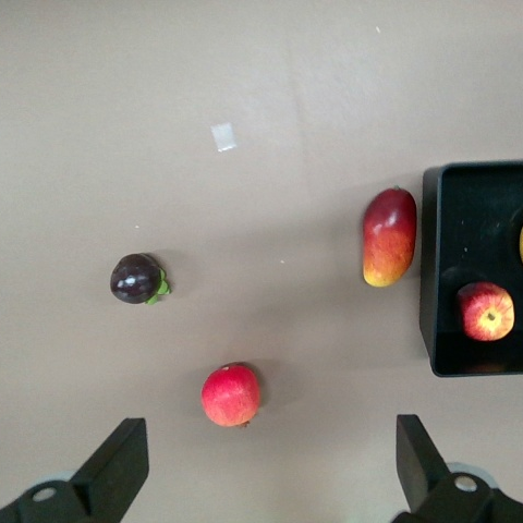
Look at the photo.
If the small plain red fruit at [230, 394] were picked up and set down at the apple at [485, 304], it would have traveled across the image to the right.
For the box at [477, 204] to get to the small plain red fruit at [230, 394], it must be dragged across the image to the left.
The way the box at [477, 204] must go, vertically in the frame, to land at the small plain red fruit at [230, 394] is down.
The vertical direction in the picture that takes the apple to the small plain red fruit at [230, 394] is down.
